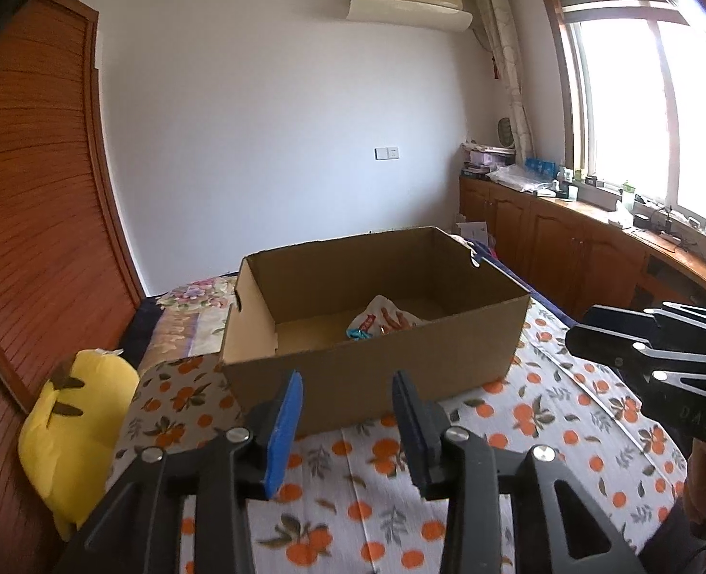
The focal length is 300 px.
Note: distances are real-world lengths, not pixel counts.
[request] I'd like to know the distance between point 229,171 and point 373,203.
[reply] 102.7 cm
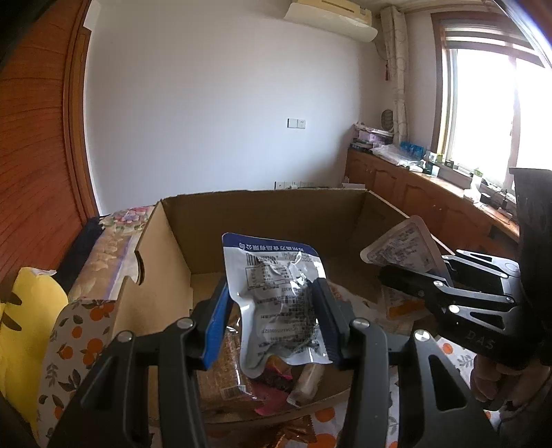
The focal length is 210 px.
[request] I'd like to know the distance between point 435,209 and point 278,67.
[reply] 167.0 cm
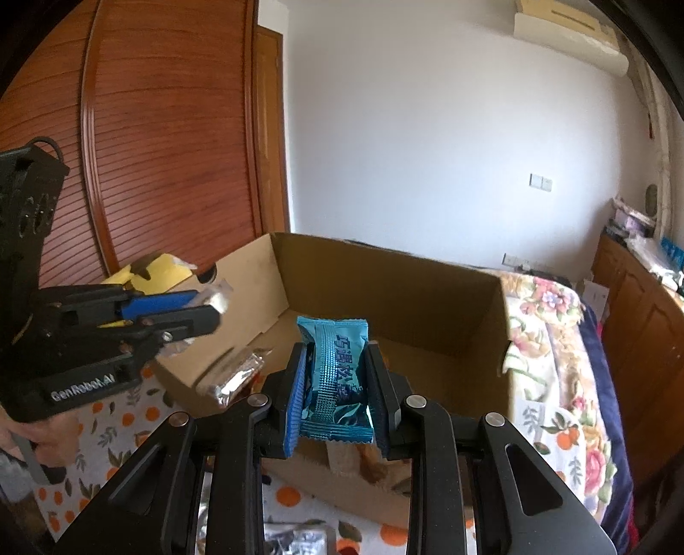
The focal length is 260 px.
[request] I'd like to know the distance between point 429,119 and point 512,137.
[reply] 57.7 cm
